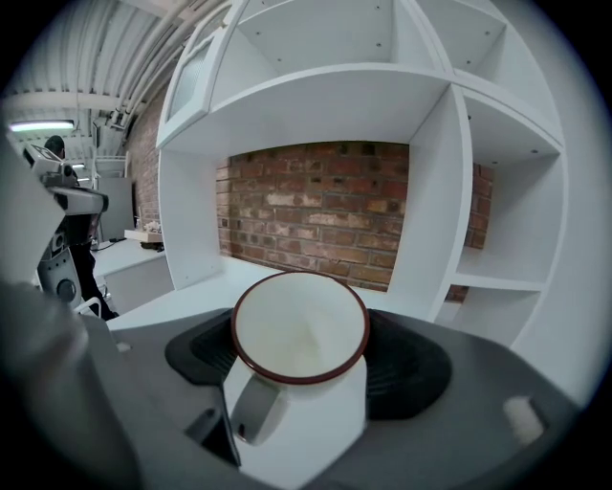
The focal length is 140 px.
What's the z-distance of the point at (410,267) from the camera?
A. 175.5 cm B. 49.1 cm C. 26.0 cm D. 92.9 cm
C.
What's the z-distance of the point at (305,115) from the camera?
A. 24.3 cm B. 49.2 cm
A.
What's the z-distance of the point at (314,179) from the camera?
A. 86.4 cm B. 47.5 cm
B.
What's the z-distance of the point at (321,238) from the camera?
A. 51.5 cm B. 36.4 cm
A.
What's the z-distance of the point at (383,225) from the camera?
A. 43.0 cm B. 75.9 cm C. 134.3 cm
A.
